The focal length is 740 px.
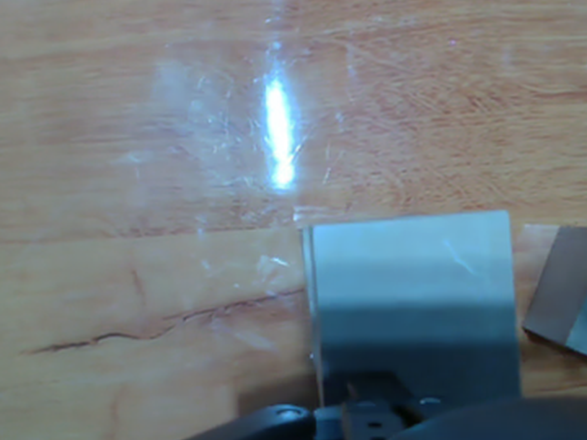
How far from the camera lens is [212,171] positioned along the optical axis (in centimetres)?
39.8

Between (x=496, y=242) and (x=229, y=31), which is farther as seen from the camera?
(x=229, y=31)

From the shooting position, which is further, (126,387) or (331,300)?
(126,387)

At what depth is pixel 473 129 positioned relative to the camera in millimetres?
399

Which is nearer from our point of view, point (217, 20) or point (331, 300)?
point (331, 300)

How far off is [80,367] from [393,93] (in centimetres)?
22.5

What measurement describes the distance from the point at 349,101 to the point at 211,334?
14.7 cm

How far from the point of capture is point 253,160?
1.305 ft

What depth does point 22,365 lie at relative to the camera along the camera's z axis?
1.304 feet

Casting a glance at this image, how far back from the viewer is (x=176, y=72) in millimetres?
396

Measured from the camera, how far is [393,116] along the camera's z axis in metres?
0.398

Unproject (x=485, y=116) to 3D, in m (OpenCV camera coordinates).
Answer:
(0.101, -0.055, 0.399)

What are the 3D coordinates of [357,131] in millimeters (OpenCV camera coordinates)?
(34, -48, 398)

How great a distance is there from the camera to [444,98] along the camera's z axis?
398 mm

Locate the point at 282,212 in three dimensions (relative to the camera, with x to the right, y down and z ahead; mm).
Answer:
(-6, -4, 398)

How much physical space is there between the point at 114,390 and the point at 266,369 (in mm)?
84

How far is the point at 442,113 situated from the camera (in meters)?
0.399

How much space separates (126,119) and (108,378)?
0.142m

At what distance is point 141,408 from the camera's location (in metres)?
0.398

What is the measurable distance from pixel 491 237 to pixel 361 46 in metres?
0.204
